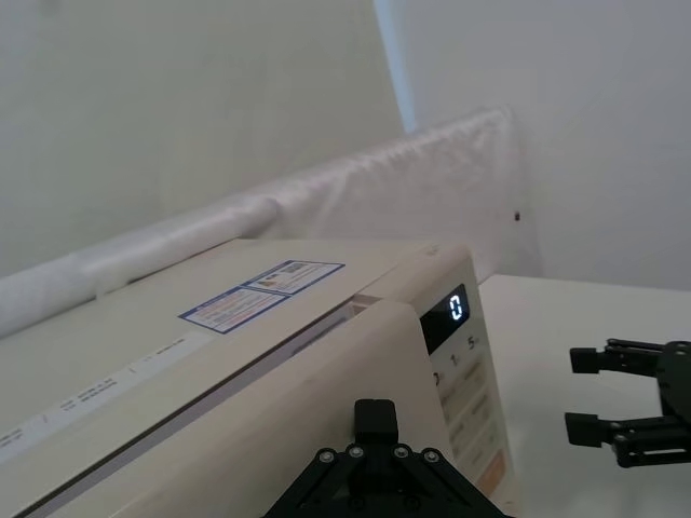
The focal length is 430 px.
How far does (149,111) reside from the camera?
0.51 m

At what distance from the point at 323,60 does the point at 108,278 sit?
1.662ft

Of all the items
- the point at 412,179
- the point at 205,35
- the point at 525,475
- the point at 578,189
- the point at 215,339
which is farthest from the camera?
the point at 578,189

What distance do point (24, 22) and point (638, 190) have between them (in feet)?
2.85

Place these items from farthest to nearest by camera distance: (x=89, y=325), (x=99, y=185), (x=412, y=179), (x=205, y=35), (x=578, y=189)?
(x=578, y=189), (x=412, y=179), (x=205, y=35), (x=99, y=185), (x=89, y=325)

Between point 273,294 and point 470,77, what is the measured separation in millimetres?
725

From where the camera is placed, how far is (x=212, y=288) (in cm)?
30.4

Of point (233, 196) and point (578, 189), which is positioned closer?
point (233, 196)

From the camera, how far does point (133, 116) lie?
49.8 cm

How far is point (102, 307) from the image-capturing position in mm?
335

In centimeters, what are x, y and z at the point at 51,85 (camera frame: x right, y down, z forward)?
(-31.0, -18.1, 44.0)

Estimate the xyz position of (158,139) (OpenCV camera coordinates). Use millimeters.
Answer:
(-234, -146, 520)

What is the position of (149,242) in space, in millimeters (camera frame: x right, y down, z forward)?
(-191, -16, 407)

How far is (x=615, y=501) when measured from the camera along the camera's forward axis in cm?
34.1

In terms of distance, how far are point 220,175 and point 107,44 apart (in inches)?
7.52

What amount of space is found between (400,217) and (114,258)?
0.39m

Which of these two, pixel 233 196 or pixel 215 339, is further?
pixel 233 196

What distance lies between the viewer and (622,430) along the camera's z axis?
0.23 meters

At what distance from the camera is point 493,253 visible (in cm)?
82.4

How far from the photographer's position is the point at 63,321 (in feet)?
1.07

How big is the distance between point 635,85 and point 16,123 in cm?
82.8

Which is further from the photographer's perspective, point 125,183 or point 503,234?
point 503,234

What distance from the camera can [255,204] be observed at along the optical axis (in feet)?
1.55
